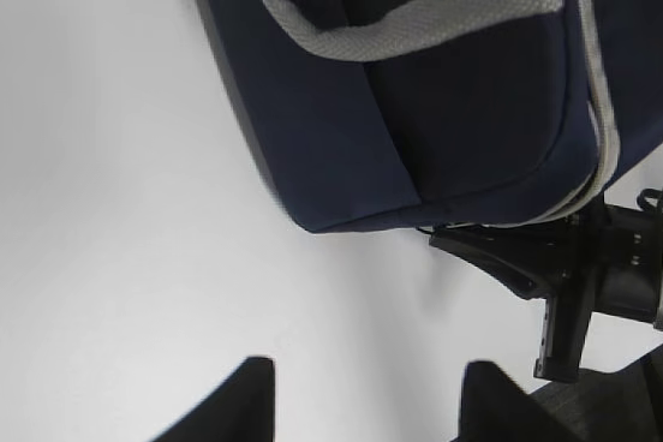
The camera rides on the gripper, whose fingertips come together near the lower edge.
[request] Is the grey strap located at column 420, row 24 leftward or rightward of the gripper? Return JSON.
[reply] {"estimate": "right"}
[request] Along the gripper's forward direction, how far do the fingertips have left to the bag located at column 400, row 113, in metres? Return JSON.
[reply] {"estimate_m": 0.135}
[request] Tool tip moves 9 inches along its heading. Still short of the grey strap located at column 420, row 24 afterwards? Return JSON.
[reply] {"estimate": false}
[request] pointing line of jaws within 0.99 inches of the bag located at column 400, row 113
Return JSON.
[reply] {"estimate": false}
